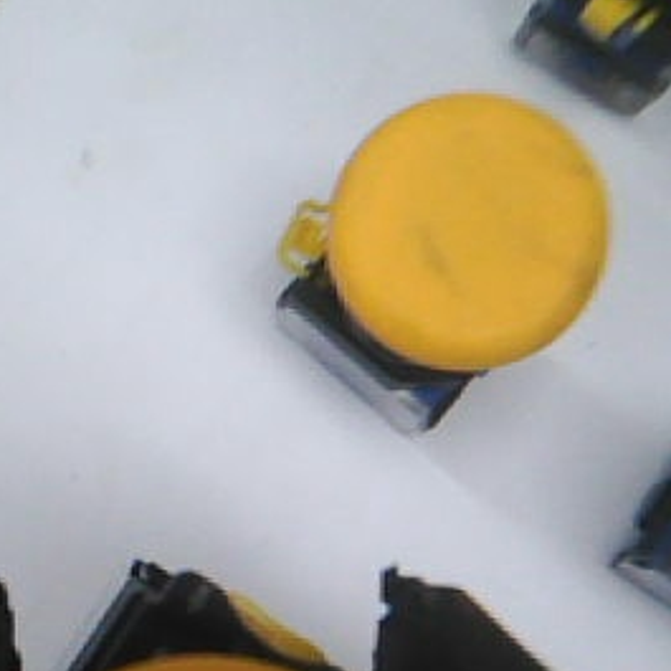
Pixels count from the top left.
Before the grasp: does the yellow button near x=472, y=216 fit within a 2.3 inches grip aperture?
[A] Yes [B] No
[A] Yes
